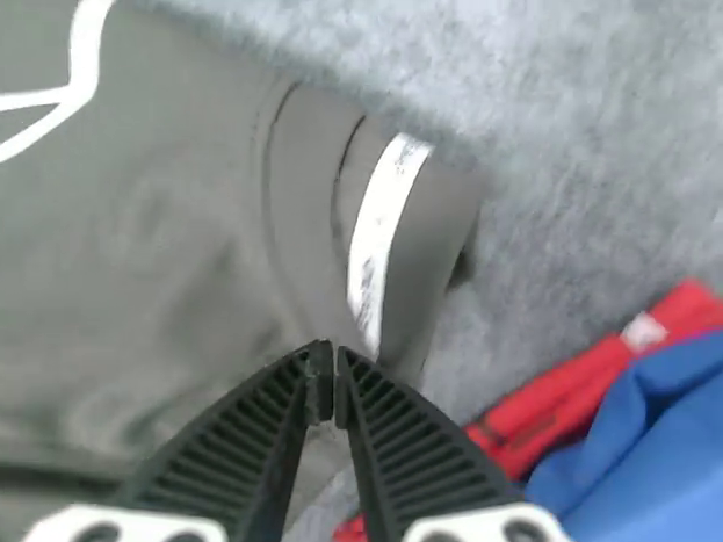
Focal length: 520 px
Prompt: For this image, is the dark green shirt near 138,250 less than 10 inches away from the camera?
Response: yes

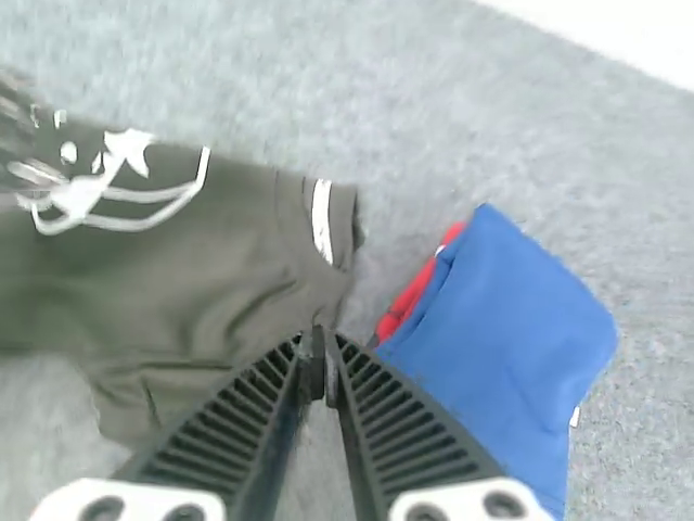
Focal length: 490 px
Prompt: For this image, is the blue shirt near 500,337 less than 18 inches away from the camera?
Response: yes

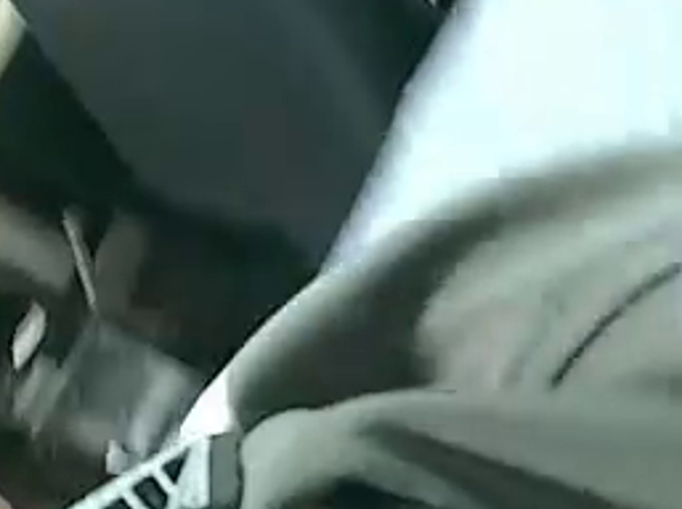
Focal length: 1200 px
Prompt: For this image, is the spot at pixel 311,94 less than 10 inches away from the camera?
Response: no

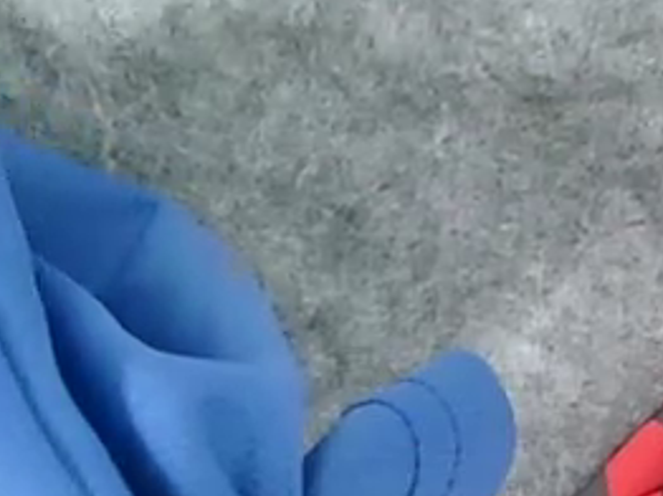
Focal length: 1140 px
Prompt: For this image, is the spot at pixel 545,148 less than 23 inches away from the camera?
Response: yes

